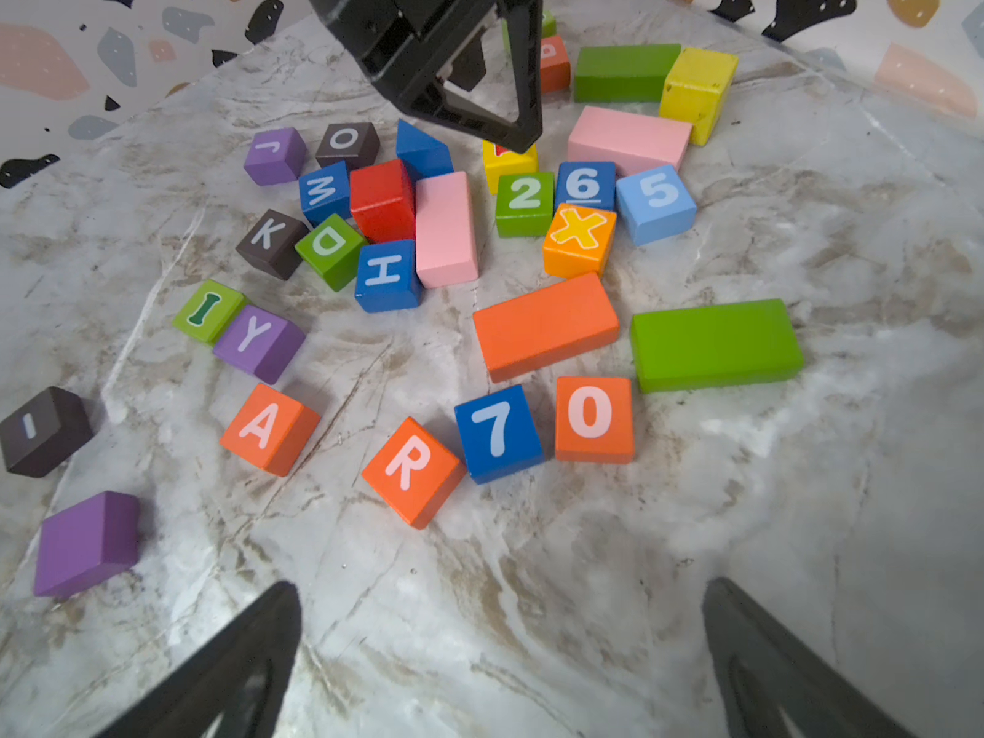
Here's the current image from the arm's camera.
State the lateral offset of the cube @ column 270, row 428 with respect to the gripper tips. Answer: That's 10.2 cm left.
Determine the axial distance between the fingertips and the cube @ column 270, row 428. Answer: Around 8.5 cm to go.
